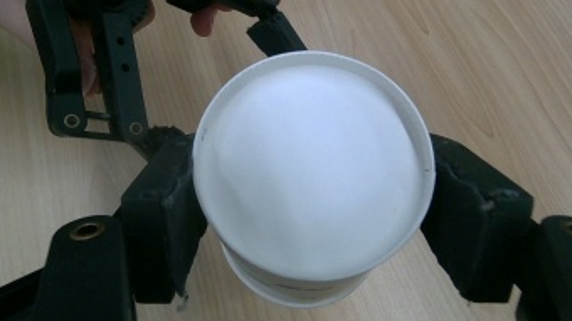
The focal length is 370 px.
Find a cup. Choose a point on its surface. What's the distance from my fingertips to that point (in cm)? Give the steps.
Where the fingertips would meet: pixel (307, 160), depth: about 11.2 cm
Cup: pixel (315, 165), depth: about 8.1 cm
Forward = object depth - fingertip depth = 8.1 - 11.2 = -3.1 cm
Right of the fingertips: about -0.1 cm
Down from the fingertips: about -0.1 cm
Total distance = sqrt(forward^2 + right^2 + down^2) = sqrt((-3.1)^2 + (-0.1)^2 + (-0.1)^2) = 3.1 cm
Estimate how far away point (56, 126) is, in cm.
13.4
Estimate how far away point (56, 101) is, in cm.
13.4
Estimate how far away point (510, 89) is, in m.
0.285
